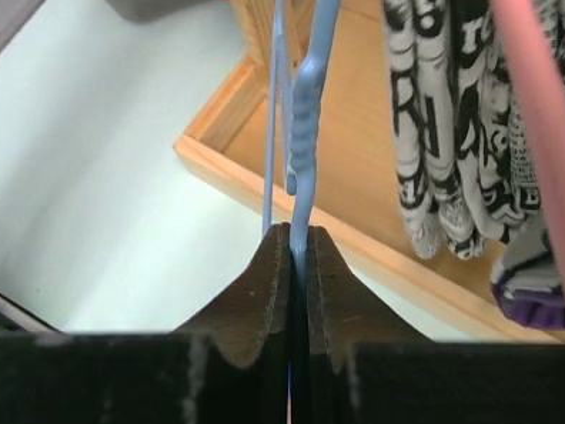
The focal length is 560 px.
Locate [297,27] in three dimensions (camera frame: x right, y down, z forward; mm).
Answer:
(12, -170, 501)

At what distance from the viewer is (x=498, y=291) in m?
0.258

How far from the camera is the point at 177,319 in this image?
45.3cm

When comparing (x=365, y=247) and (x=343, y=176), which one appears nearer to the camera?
(x=365, y=247)

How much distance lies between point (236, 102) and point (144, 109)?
0.355 ft

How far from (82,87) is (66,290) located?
0.680 feet

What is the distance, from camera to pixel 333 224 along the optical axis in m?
0.404

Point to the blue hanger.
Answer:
(308,100)

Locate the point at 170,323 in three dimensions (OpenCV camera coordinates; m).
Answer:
(-0.090, 0.087, 0.452)

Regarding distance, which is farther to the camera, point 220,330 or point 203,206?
point 203,206

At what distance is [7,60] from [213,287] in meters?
0.352

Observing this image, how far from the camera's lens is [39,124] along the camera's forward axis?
0.548 meters

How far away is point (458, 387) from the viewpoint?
0.032 metres

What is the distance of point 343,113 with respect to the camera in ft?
1.613

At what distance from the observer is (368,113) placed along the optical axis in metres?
0.486

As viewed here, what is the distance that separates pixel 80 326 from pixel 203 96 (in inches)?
9.05

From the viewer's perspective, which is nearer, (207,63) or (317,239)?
(317,239)

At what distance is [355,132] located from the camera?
1.581 feet
